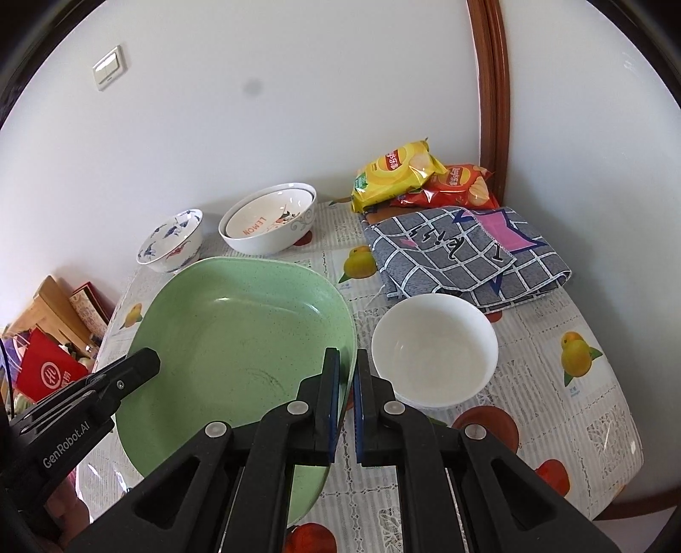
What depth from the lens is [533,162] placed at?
0.41m

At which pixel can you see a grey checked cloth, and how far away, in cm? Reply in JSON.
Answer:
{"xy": [464, 255], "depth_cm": 34.4}

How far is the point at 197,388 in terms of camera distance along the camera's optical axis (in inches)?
5.42

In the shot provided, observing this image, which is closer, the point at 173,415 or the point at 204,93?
the point at 173,415

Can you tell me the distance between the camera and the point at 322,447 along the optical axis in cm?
6.5

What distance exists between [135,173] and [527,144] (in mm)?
906

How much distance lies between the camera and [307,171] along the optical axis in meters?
0.53

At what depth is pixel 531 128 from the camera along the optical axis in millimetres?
366

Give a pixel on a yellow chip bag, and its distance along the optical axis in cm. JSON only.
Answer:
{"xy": [396, 174], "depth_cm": 42.3}

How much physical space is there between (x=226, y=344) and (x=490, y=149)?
2.179ft

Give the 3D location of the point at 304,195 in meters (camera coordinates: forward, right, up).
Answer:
(0.494, -0.083, 0.187)

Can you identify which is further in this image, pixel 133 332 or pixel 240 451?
pixel 133 332

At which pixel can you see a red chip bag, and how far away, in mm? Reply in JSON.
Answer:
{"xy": [456, 186], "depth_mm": 409}

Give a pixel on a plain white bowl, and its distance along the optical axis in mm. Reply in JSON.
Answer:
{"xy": [434, 353], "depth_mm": 270}

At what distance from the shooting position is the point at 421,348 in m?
0.27

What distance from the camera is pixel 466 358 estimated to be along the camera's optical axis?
0.811 ft

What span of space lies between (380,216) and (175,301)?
391 millimetres

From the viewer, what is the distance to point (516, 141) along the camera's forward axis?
0.43 meters

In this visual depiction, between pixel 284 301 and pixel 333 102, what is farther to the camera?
pixel 333 102

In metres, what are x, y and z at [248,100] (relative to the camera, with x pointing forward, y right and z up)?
(0.401, -0.198, 0.385)

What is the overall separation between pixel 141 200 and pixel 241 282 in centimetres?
59.7
